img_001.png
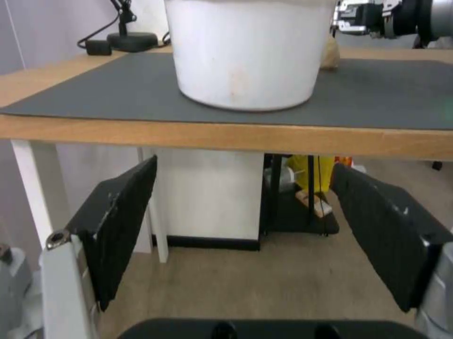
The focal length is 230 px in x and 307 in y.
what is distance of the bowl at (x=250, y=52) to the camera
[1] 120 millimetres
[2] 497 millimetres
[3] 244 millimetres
3
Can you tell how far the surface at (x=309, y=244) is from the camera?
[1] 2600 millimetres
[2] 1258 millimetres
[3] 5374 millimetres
2
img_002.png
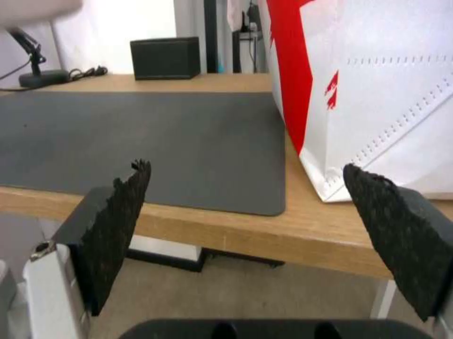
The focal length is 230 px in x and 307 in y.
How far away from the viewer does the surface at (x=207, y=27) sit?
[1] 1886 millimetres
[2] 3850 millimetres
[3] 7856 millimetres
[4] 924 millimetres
4
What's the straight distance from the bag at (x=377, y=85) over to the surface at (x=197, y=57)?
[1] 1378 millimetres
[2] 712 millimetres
2
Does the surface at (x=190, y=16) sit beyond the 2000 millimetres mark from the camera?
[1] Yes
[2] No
2
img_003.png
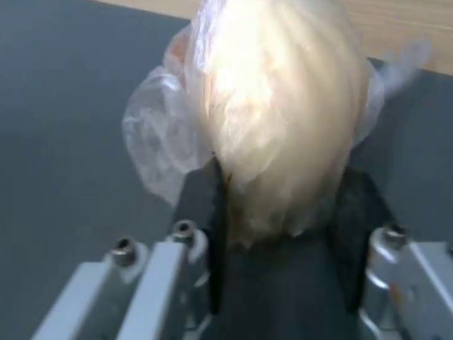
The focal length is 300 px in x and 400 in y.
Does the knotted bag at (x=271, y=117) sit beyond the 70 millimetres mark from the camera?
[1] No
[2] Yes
2
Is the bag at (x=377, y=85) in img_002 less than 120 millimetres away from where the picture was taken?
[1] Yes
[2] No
2
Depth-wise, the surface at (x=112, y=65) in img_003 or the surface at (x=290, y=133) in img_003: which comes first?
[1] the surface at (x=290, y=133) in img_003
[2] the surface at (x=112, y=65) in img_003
1
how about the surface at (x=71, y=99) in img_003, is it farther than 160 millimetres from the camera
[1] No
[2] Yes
2
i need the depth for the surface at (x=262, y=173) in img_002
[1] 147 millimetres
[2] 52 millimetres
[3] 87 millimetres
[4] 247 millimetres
4
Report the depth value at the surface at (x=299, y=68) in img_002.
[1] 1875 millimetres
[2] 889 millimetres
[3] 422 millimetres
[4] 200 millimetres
4
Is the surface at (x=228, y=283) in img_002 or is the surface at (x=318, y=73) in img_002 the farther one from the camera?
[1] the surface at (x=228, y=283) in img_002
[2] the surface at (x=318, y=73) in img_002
1
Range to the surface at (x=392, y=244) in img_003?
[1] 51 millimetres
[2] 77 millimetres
2
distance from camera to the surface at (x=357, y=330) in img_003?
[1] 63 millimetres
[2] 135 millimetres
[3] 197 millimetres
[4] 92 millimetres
4
